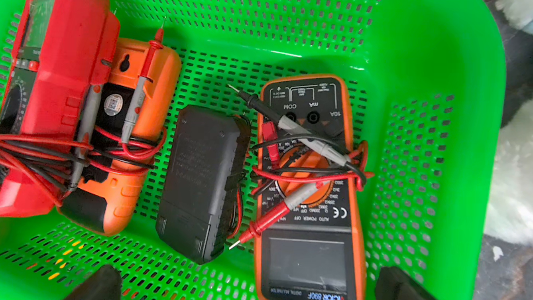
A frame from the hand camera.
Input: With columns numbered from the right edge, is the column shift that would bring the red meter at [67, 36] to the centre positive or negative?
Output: negative
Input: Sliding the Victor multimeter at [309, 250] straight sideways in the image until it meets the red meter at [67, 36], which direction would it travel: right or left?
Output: left
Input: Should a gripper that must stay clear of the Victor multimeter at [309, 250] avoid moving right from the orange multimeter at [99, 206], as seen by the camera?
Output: yes
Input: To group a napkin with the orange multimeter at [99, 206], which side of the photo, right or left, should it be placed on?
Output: left
